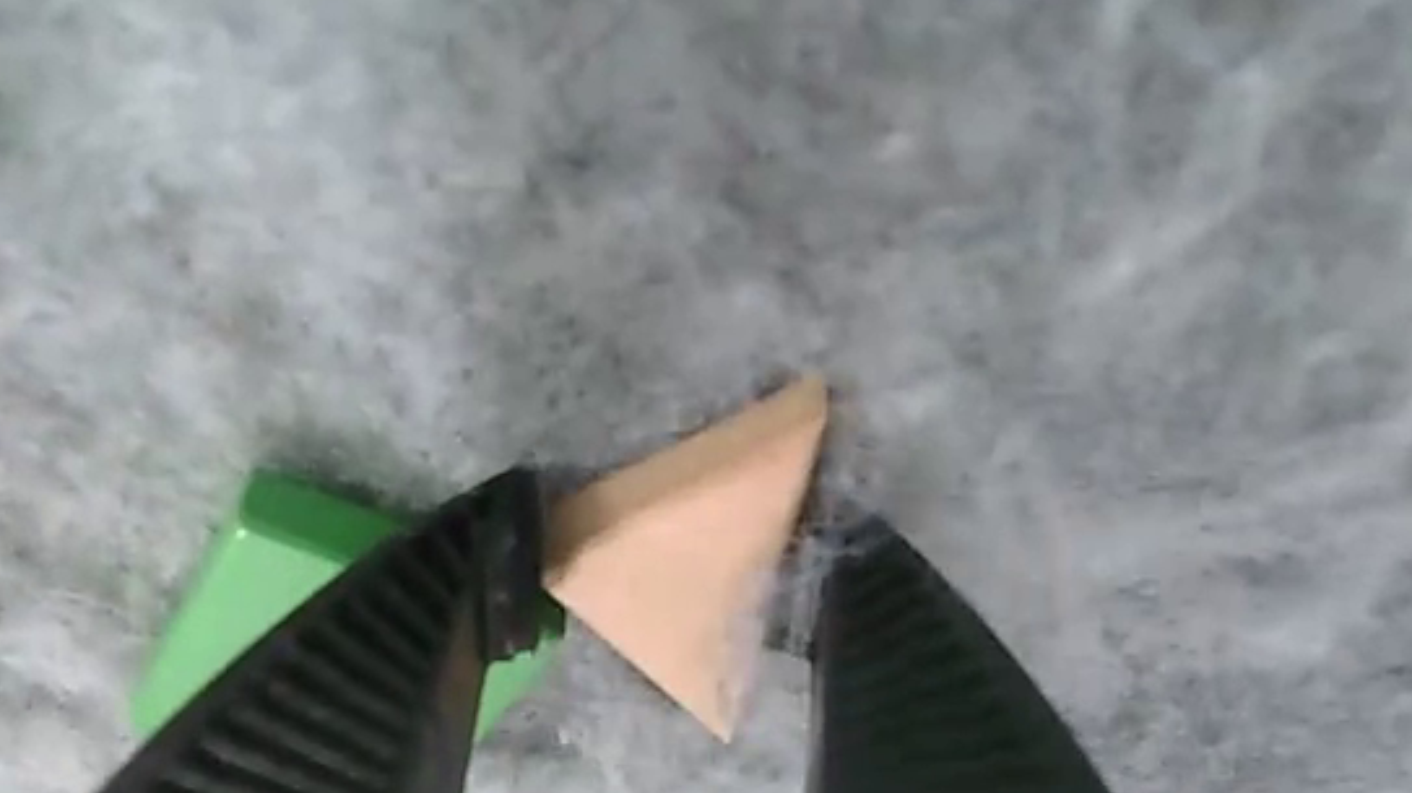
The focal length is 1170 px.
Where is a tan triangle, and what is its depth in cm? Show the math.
Location: (666, 549)
Edge pixels: (568, 497), (777, 560)
Apparent size = sqrt((777 - 568)^2 + (560 - 497)^2) = 218 px
True size ≈ 2.1 cm
Depth = focal length * true size / apparent size = 1170 * 2.1 / 218 = 11.3 cm
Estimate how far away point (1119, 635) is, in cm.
11.8
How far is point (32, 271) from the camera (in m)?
0.098
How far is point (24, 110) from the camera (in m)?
0.088
